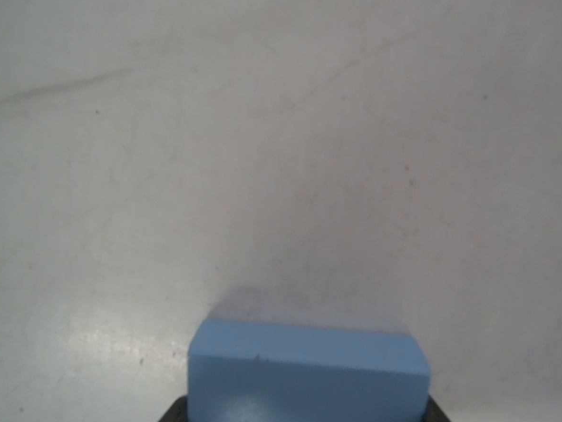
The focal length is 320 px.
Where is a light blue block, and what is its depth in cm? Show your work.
Location: (290, 390)
Endpoints: (188, 382), (426, 401)
Span in pixels = √((426 − 188)² + (401 − 382)²) = 239 px
Actual span ≈ 6.0 cm
Distance = focal length × actual span ÷ span in pixels = 320 × 6.0 ÷ 239 = 8.0 cm
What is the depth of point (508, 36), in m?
0.073
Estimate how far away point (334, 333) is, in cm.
8.9
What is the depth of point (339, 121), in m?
0.078
